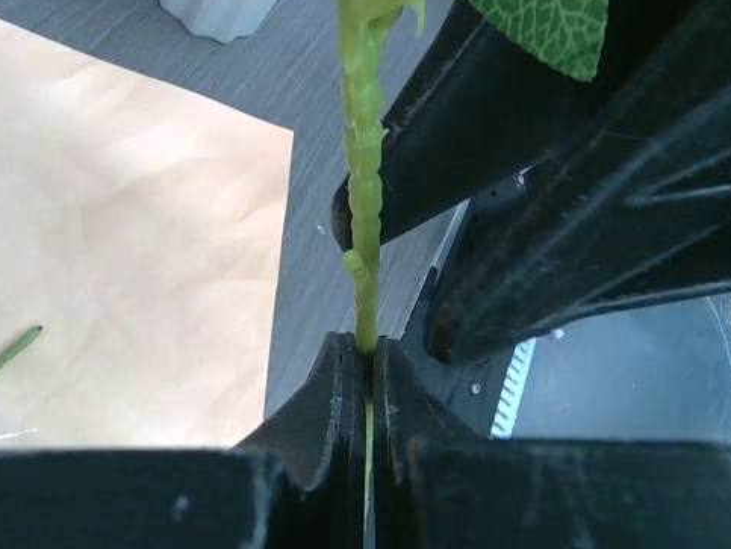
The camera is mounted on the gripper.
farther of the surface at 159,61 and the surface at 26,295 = The surface at 159,61
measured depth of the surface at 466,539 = 3 centimeters
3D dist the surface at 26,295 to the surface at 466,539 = 33 centimeters
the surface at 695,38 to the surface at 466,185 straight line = 5 centimeters
